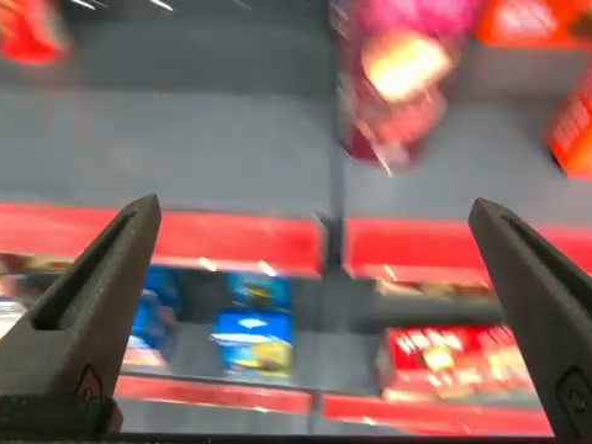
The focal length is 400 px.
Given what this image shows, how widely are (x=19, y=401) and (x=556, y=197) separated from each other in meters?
0.32

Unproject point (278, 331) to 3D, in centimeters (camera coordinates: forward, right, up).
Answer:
(47.2, -2.1, -12.8)

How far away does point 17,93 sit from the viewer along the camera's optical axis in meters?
0.36

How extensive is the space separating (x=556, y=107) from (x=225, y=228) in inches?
11.69

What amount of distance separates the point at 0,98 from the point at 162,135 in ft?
0.53

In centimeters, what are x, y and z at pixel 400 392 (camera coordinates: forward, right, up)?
(53.9, 13.8, -22.7)

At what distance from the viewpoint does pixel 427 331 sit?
519 millimetres

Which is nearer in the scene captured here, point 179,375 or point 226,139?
point 226,139

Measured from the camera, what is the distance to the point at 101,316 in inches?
3.18

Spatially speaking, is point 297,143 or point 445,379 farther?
point 445,379

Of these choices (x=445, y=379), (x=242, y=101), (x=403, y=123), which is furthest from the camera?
(x=445, y=379)

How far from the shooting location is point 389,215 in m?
0.28

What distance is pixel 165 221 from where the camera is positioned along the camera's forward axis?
274 mm

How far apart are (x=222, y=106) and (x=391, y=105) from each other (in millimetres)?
156

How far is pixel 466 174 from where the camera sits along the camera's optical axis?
0.30 meters

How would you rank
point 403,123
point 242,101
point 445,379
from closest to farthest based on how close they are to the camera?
point 403,123 < point 242,101 < point 445,379

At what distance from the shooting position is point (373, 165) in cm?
29.6

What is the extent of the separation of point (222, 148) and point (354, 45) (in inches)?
5.03

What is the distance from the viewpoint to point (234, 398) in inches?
22.36

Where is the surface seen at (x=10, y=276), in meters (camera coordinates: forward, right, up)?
(0.518, -0.373, -0.072)

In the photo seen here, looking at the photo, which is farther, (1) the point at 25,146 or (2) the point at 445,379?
(2) the point at 445,379

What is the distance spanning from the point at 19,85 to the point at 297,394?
1.617 feet

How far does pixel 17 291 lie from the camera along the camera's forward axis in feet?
1.67
